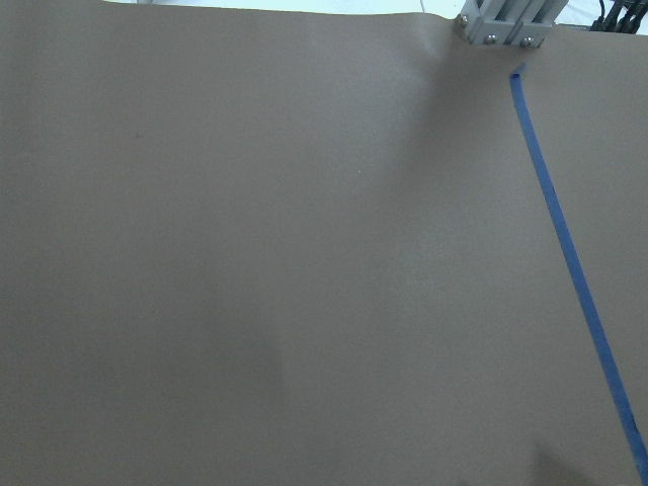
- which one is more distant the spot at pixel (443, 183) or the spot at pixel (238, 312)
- The spot at pixel (443, 183).
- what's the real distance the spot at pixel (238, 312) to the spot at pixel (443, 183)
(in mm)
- 163 mm.
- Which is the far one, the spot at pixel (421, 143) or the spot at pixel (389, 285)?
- The spot at pixel (421, 143).
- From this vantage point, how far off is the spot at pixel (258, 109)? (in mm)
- 321 mm.
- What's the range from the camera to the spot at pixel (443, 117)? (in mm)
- 346 mm.
